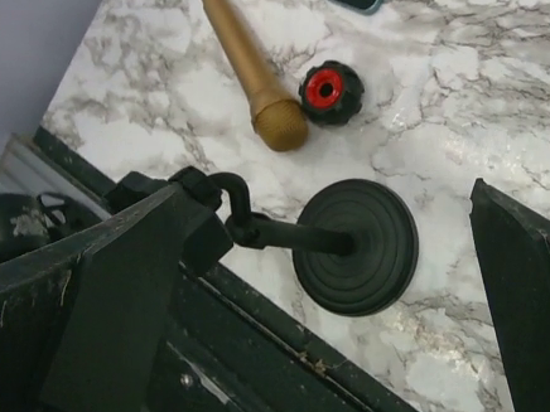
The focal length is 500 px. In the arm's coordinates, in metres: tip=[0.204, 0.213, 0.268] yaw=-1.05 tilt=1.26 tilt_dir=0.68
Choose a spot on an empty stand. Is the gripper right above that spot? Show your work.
Empty stand: at (355, 245)
Going straight down, the gripper lands at: (501, 265)
Error right in the picture: about -0.111 m
Error up in the picture: about 0.021 m
Picture right, in the arm's axes = (cos(yaw), sin(yaw)) = (cos(-1.05), sin(-1.05)) = (0.498, -0.867)
Picture up, in the arm's axes = (-sin(yaw), cos(yaw)) = (0.867, 0.498)
Move = error right * picture right + error up * picture up = -0.111 * (0.498, -0.867) + 0.021 * (0.867, 0.498) = (-0.037, 0.107) m
Goal = tip + move = (0.204, 0.213) + (-0.037, 0.107) = (0.167, 0.320) m
Length of the move = sqrt((-0.037)^2 + 0.107^2) = 0.113 m
Lined up (within 0.02 m)? 0.113 >= 0.02, so no
